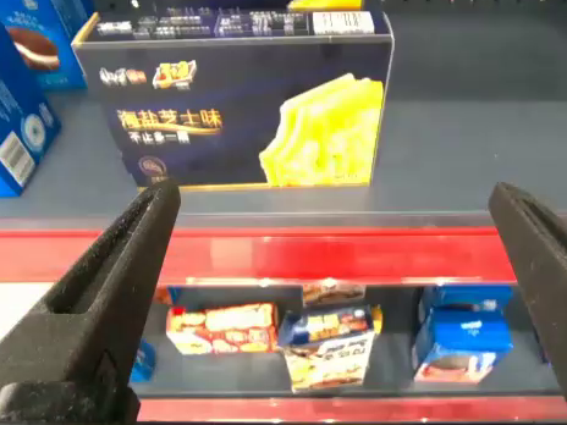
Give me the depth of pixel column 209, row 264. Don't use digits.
twenty-eight centimetres
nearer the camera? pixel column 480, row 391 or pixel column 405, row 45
pixel column 405, row 45
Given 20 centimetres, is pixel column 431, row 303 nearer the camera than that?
no
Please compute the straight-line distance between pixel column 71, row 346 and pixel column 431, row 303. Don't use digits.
fifty-four centimetres
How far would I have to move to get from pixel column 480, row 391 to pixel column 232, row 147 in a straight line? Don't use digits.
fifty-four centimetres
